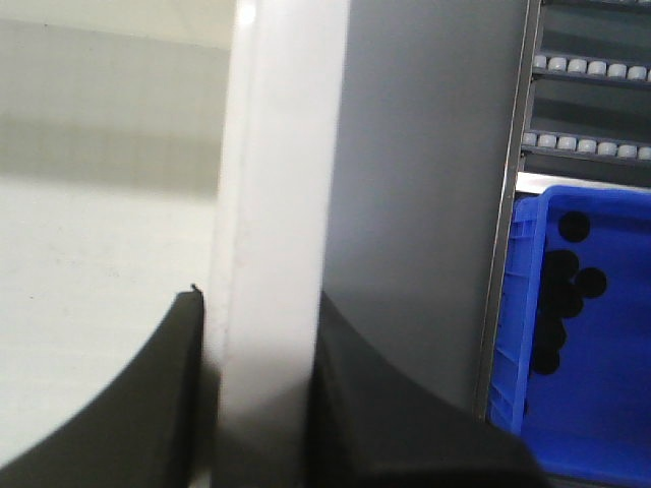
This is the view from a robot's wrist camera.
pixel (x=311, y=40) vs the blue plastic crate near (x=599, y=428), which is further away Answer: My answer is the blue plastic crate near (x=599, y=428).
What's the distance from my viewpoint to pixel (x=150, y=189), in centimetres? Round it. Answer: It's about 29 centimetres away.
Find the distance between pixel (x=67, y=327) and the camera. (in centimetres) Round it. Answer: Looks like 28 centimetres.
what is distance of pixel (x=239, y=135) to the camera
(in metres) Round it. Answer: About 0.09 metres from the camera.
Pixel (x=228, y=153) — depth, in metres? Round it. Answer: Maybe 0.10 metres.
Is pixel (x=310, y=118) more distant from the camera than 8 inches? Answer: nope
